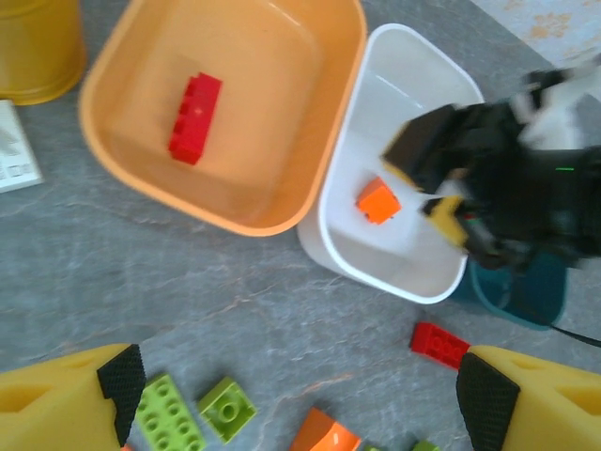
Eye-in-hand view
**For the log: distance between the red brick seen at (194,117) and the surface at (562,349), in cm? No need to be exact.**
roughly 56 centimetres

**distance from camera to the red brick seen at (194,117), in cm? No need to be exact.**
About 27 centimetres.

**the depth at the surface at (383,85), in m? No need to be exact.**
Depth: 0.40 metres.

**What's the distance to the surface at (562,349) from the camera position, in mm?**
Its depth is about 510 millimetres.

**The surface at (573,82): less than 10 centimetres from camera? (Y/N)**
N

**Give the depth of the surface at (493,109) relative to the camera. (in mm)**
It's about 223 millimetres away.

